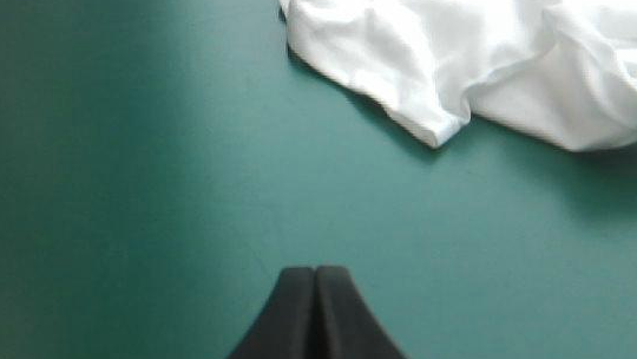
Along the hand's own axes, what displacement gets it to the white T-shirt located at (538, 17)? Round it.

Right 11 centimetres, up 3 centimetres, forward 20 centimetres.

